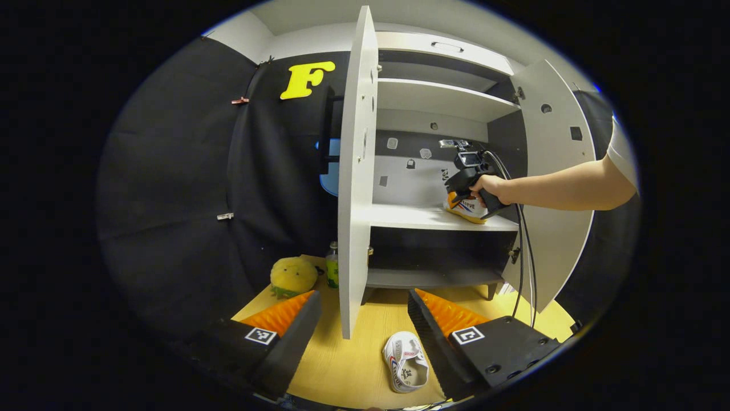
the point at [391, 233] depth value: 27.6 inches
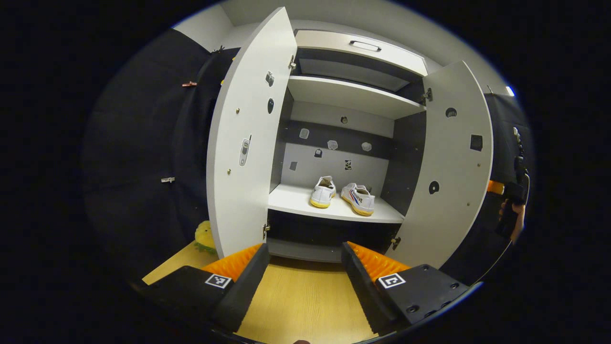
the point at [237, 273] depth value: 3.1 inches
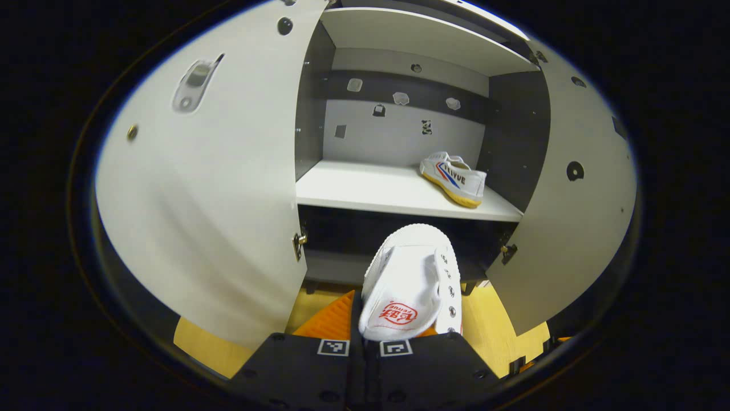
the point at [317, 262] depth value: 15.0 inches
